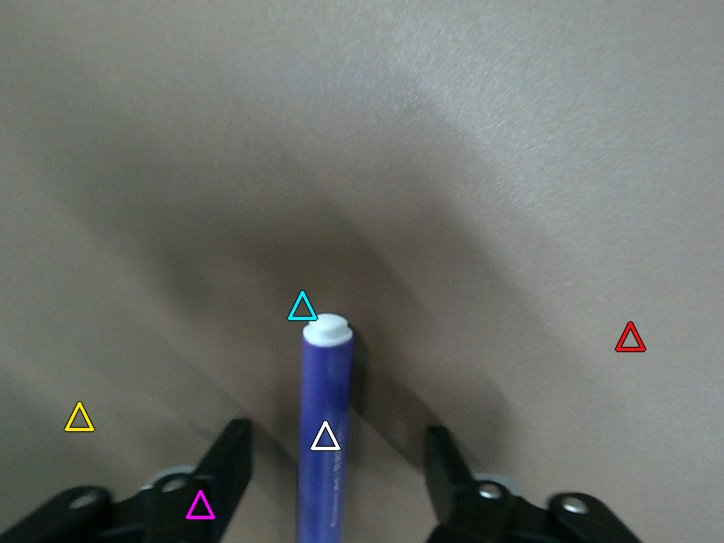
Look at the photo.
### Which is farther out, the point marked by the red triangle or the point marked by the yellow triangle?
The point marked by the yellow triangle

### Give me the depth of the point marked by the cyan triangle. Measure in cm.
13.4 centimetres

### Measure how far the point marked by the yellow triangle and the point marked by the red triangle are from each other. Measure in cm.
18.2 centimetres

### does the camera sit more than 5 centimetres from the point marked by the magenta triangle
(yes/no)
Yes

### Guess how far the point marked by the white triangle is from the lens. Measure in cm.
13.0 centimetres

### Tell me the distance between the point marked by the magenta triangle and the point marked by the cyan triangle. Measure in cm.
5.9 centimetres

